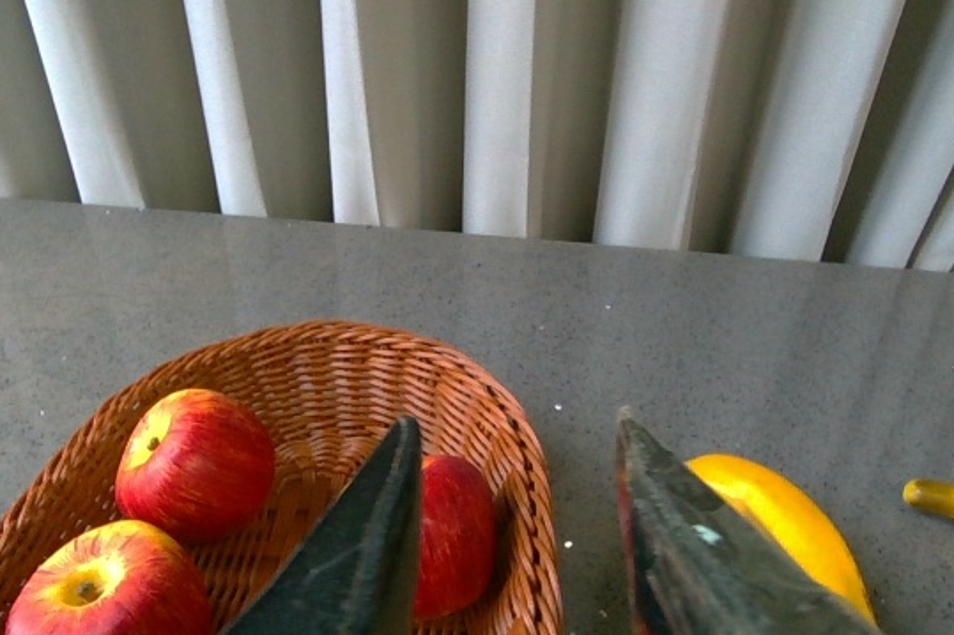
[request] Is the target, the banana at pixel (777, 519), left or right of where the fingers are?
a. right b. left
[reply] a. right
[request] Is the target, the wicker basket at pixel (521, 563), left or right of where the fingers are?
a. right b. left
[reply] a. right
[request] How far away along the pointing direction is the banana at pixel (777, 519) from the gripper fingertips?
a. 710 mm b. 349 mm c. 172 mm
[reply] c. 172 mm
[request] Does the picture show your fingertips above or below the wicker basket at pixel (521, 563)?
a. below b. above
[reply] b. above
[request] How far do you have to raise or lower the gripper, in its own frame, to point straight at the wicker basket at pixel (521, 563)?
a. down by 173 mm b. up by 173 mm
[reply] a. down by 173 mm
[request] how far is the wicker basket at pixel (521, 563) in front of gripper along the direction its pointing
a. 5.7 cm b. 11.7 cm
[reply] b. 11.7 cm
